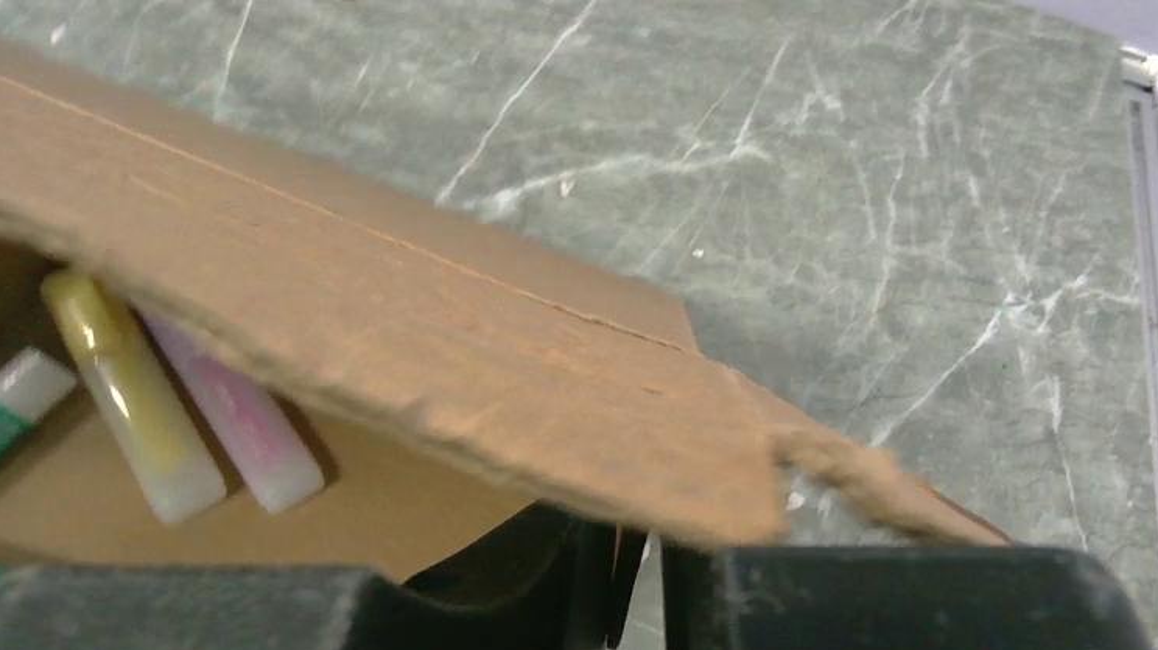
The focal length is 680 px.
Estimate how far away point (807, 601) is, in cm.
3.2
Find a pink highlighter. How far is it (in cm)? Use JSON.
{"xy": [266, 450], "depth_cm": 26.5}
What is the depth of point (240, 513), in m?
0.266
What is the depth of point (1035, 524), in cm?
33.4
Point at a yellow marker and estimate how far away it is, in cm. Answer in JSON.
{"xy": [147, 419], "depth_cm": 25.7}
